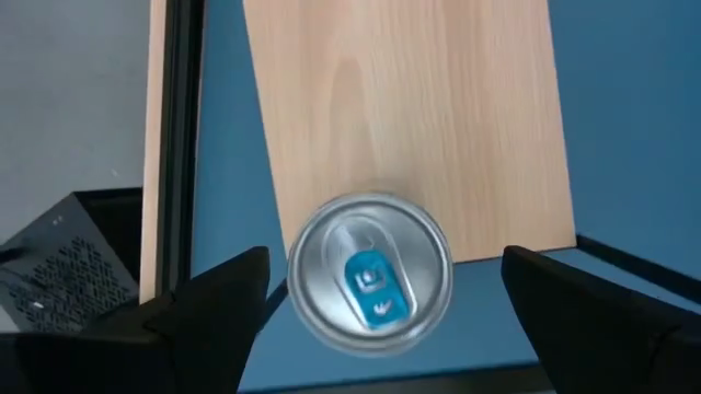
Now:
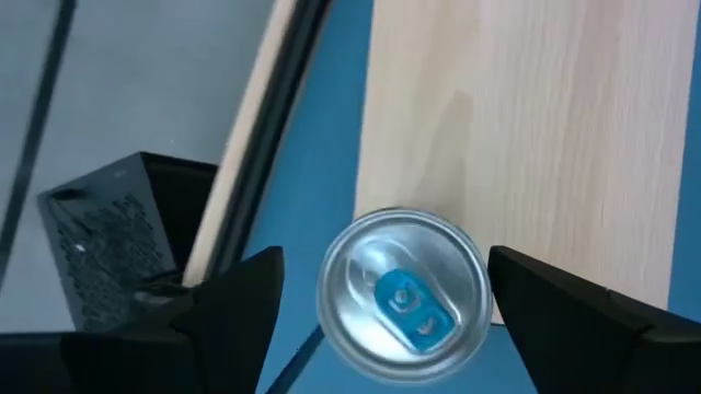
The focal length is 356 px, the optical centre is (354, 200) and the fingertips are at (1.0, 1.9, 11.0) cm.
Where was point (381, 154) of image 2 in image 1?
[286, 141]
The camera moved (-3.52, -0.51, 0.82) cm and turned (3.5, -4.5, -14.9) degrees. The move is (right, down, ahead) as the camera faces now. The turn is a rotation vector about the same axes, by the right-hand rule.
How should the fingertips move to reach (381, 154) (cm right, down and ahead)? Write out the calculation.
In image 1: (286, 141)
Lens distortion: small
With the camera's turn undone = (286, 141) rotated by (-3.5, 4.5, 14.9) degrees = (329, 152)
Disparity in x = 329 - 381 = -52 px
Pixels from centre = 329 - 354 = -25 px
Depth = (focal length · move right - pixels from centre · move ahead) / disparity = (356 · (-3.52) - (-25) · 0.82) / (-52) = (-1253.12 - (-20.5)) / (-52) = -1232.62 / (-52) = 23.7 cm
Right of the camera = (x - centre x) · depth / focal length = (381 - 354) · 23.7 / 356 = 1.8 cm
Down from the camera = (y - centre y) · depth / focal length = (154 - 200) · 23.7 / 356 = -3.1 cm
From the fingertips = (right, down, depth) - fingertips = (1.8, -3.1, 23.7) - (1.0, 1.9, 11.0) = (0.8, -5.0, 12.7) cm
Between the fingers? no
